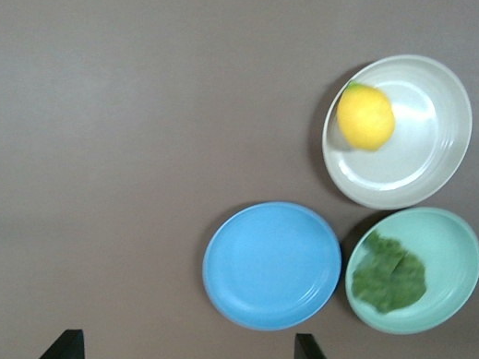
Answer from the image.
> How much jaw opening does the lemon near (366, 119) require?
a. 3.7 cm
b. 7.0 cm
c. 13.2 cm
b
